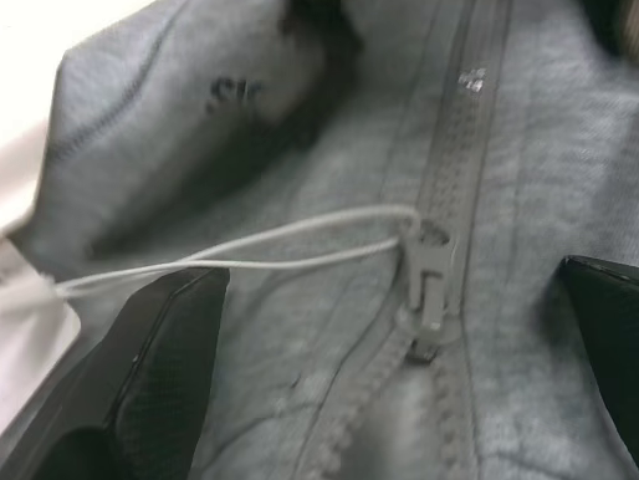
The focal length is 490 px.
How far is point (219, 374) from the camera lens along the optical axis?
92mm

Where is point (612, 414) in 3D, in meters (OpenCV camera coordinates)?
(0.050, 0.030, 0.080)

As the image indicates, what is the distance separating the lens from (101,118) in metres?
0.130

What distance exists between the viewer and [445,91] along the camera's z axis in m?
0.124

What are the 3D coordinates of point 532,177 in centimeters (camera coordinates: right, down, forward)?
(4.6, -1.4, 10.3)

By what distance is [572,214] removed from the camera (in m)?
0.099

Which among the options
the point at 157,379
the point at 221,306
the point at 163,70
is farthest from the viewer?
the point at 163,70

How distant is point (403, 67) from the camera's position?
13.0 cm

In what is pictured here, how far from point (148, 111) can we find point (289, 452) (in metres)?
0.093

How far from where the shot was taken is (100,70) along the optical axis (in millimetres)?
140

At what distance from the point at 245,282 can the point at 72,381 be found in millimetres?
44

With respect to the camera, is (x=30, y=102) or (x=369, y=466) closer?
(x=369, y=466)

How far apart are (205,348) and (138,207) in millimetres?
45

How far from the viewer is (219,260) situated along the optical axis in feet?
0.351

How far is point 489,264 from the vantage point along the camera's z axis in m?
0.098

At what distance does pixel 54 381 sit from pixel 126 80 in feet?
0.272

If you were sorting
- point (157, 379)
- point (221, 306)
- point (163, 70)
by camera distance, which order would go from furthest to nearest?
point (163, 70), point (221, 306), point (157, 379)

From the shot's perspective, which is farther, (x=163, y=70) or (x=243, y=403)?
(x=163, y=70)

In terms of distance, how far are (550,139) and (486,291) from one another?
4.1cm

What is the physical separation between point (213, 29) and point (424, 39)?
0.059 meters

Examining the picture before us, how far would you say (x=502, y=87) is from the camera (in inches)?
4.75

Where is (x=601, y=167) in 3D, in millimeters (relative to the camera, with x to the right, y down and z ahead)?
(61, -16, 103)

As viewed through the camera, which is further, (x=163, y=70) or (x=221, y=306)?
(x=163, y=70)
